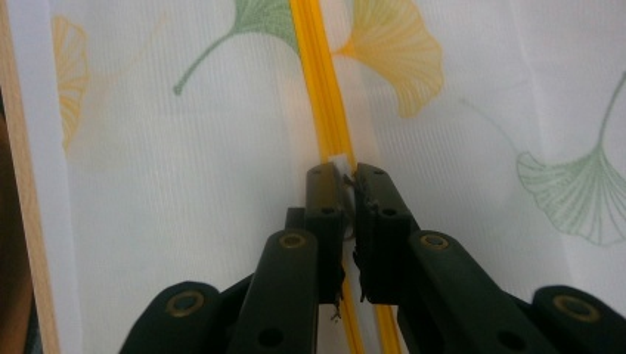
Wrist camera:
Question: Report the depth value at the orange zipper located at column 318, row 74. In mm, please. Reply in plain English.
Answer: It's 101 mm away.

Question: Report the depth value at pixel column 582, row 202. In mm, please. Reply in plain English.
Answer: It's 118 mm away.

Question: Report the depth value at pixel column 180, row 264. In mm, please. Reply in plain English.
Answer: It's 96 mm away.

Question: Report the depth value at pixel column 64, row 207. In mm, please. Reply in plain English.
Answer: It's 96 mm away.

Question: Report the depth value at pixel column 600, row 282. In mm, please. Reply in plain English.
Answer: It's 117 mm away.

